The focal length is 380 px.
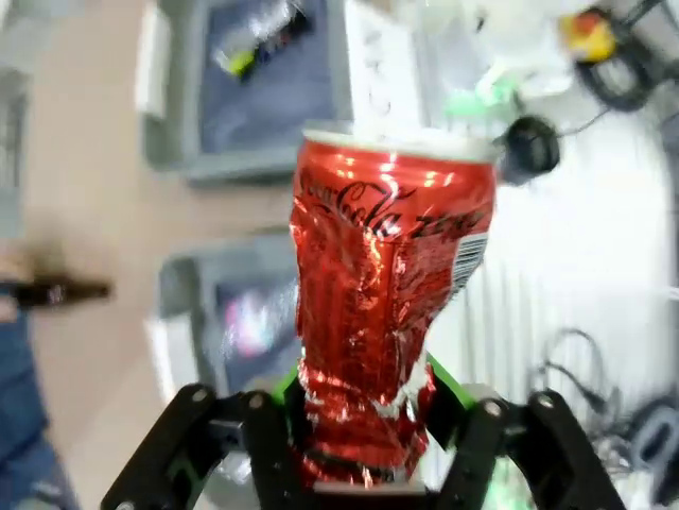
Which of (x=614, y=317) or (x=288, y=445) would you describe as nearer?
(x=288, y=445)

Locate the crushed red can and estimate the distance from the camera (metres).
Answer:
(384,318), 0.095 metres

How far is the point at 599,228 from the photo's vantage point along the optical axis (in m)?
0.52

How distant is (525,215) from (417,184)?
0.52 meters

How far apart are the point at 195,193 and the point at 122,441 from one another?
38.7 cm

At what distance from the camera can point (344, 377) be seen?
0.11m

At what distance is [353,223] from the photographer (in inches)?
3.55

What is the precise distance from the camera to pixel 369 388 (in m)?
0.10

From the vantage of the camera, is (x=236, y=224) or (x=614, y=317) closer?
(x=236, y=224)

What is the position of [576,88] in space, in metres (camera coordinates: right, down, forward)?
(0.395, -0.286, 0.510)

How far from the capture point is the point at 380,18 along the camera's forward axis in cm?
34.7

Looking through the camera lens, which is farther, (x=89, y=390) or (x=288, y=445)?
(x=89, y=390)

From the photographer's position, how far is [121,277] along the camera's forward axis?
0.46 metres

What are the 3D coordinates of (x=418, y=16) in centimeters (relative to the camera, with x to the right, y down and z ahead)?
(10.5, -32.5, 43.5)

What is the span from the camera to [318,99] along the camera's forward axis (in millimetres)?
415

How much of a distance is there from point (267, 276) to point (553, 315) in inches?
16.97

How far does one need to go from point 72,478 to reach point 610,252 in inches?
39.76

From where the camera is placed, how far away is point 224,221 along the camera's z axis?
0.44m
